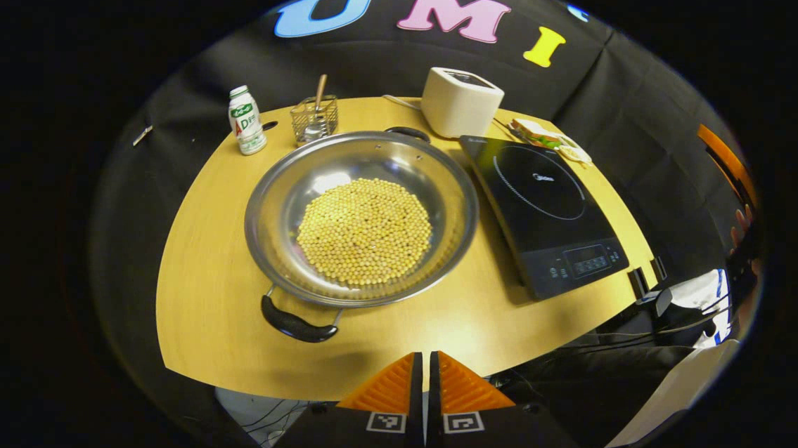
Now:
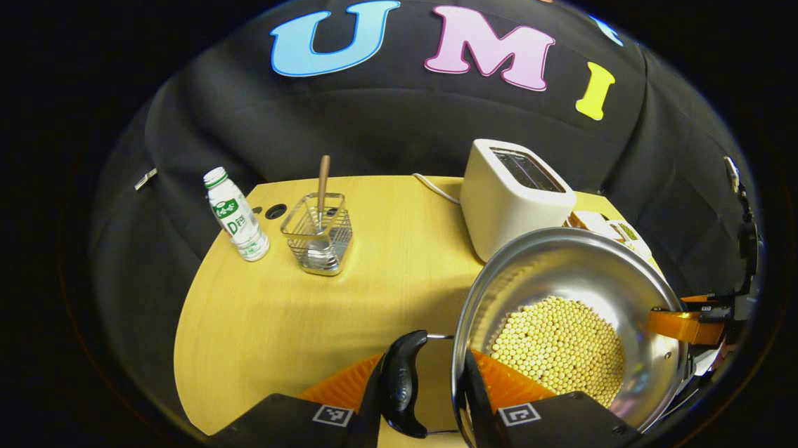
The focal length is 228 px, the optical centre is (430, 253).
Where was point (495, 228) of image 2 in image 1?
[444, 111]
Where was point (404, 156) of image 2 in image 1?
[374, 86]
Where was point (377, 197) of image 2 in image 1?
[353, 110]
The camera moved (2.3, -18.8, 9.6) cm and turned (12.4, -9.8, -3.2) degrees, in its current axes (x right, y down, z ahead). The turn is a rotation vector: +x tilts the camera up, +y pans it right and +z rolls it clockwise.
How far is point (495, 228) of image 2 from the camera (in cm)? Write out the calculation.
Match in image 1: (444, 111)
Lens distortion: too large to triangulate
Estimated depth ≈ 30.6 cm
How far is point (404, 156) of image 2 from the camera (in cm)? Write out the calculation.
Match in image 1: (374, 86)
Lens distortion: too large to triangulate
Estimated depth ≈ 57.4 cm
